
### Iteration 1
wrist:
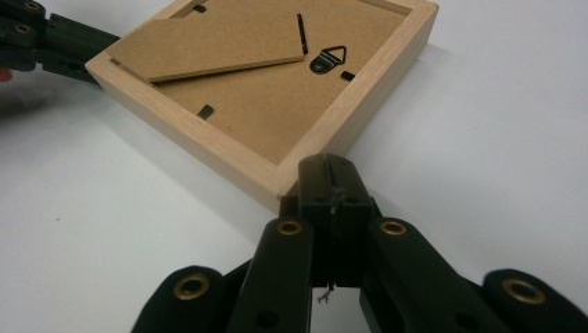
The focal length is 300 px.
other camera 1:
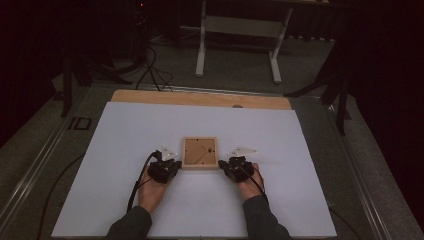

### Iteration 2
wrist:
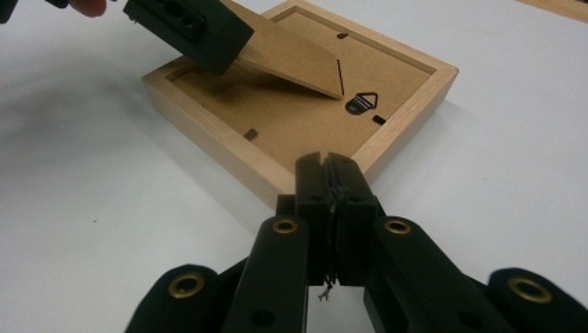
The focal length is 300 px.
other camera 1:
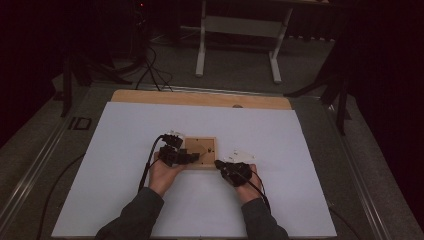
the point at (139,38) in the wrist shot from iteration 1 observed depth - 132mm
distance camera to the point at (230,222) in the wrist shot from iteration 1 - 127mm
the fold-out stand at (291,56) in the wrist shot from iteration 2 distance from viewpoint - 146mm
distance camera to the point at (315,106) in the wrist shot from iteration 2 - 147mm
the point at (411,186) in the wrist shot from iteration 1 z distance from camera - 127mm
